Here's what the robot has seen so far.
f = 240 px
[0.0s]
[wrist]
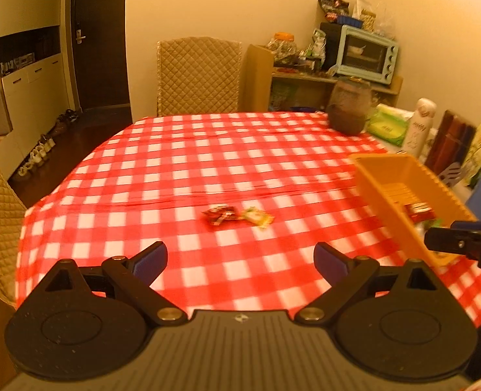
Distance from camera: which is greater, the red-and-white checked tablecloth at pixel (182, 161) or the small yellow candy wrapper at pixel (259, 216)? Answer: The red-and-white checked tablecloth
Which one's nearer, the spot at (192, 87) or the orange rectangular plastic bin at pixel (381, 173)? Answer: The orange rectangular plastic bin at pixel (381, 173)
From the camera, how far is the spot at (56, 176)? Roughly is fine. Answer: Approximately 1.57 meters
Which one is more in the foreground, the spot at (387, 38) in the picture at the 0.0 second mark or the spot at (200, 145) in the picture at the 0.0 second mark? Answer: The spot at (200, 145) in the picture at the 0.0 second mark
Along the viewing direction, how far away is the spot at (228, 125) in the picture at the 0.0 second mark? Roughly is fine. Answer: Approximately 0.63 meters
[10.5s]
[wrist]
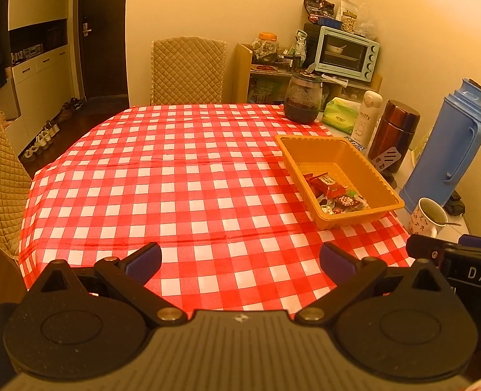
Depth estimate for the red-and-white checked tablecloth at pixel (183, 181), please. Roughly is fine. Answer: Approximately 0.50 meters
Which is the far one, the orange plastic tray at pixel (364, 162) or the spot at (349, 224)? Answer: The orange plastic tray at pixel (364, 162)
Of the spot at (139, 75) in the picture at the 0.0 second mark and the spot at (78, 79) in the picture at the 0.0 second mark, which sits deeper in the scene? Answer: The spot at (78, 79) in the picture at the 0.0 second mark
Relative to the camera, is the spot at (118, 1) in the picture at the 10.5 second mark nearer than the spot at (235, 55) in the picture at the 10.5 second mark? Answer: No
